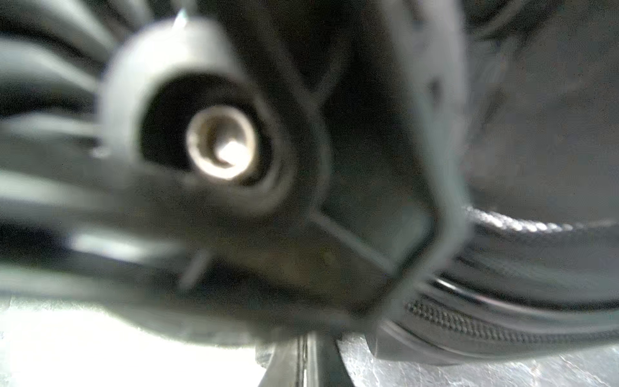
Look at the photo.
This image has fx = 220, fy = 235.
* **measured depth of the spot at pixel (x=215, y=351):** 18 centimetres
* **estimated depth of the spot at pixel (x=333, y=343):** 7 centimetres
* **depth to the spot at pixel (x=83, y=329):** 20 centimetres
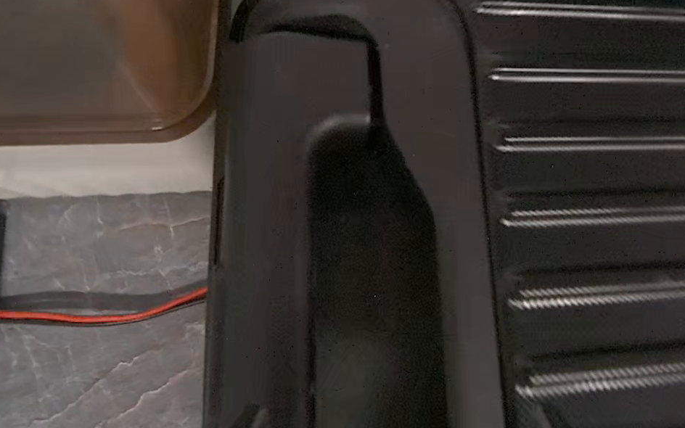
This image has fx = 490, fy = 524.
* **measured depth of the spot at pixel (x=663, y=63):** 14 centimetres
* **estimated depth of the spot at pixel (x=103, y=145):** 20 centimetres
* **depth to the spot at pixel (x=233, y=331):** 14 centimetres
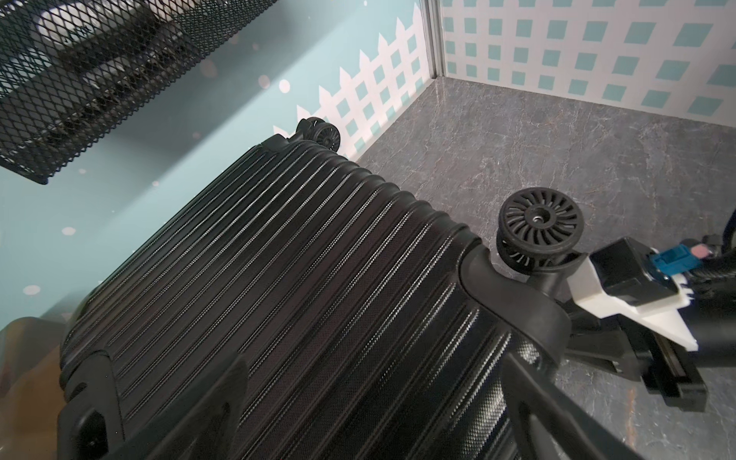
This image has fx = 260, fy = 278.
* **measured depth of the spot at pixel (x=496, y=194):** 44 centimetres
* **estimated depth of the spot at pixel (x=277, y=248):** 24 centimetres
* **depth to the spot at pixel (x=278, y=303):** 21 centimetres
